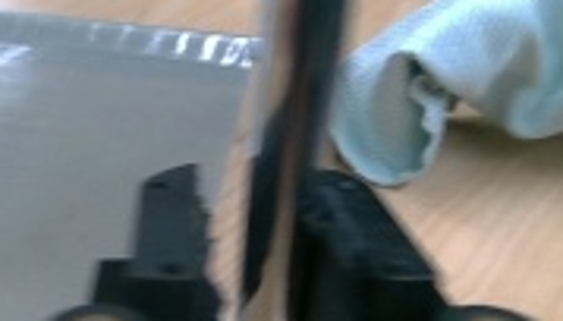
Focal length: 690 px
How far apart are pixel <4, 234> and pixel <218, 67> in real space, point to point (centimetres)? Approximately 15.5 cm.
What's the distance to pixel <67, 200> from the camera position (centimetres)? Looks like 25.0 cm.
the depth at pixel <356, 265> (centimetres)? Around 8.1 cm.
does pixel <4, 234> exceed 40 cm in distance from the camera No
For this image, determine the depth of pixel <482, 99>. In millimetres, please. Depth: 304 mm.
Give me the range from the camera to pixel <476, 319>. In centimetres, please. Its depth is about 7.7 cm.
